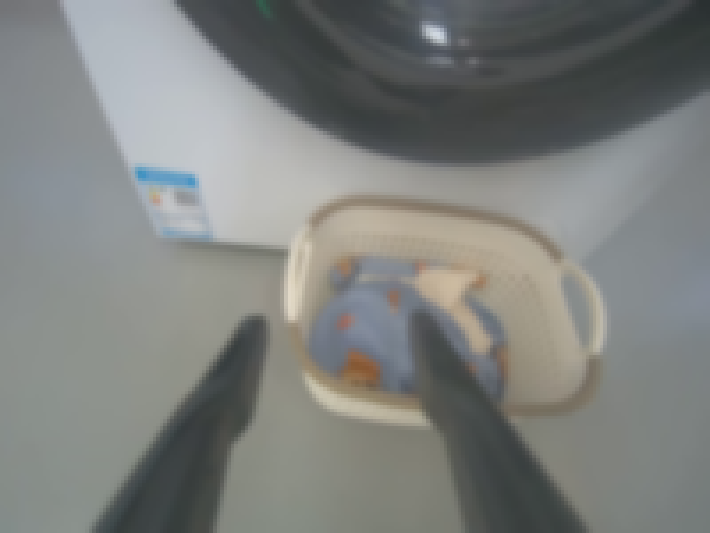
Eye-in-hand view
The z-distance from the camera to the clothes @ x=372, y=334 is 38.6 centimeters.
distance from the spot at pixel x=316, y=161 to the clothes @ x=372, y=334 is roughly 18.8 centimeters
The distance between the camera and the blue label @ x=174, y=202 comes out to 43.5 centimeters.
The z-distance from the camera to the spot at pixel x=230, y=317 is 46.0 centimeters.
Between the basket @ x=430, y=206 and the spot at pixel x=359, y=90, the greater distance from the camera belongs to the basket @ x=430, y=206.
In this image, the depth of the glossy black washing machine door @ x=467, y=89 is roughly 28.3 centimeters.
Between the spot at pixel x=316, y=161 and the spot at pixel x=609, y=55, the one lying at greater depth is the spot at pixel x=316, y=161.
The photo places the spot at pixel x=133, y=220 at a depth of 52.6 centimeters.
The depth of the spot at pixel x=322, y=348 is 40.7 centimeters.
